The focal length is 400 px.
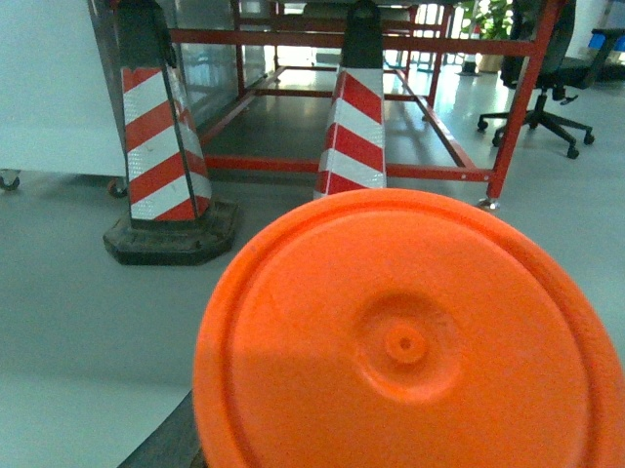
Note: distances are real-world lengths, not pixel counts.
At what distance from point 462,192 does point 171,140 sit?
1.131 m

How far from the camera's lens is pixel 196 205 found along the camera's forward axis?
44.68 inches

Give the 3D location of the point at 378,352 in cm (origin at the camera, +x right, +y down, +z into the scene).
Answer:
(1.1, 2.2, 7.8)

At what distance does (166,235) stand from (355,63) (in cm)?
70.3

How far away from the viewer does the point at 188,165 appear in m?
1.089

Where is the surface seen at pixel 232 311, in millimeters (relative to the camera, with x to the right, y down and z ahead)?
(-18, 14, 79)

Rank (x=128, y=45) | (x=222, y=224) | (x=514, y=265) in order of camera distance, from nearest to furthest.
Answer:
1. (x=514, y=265)
2. (x=128, y=45)
3. (x=222, y=224)

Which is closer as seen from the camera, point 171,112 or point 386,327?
point 386,327

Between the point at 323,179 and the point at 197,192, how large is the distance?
36.8 centimetres

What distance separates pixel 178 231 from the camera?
114.4 cm

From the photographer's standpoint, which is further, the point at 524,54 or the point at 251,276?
the point at 524,54

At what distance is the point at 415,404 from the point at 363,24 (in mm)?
1068

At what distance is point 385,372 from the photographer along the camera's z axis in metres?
0.078

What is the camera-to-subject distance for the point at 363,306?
8.0cm

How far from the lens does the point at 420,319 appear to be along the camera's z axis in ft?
0.261

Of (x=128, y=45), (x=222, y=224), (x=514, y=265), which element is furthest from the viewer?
(x=222, y=224)

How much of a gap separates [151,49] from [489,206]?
1.247m

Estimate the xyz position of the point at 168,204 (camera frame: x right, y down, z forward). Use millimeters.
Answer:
(-433, -112, 1110)

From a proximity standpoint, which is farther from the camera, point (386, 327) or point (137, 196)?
point (137, 196)

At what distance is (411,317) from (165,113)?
3.539ft

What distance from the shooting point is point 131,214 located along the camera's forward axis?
1119 mm

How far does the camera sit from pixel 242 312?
0.260ft

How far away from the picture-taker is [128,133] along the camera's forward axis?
1021mm
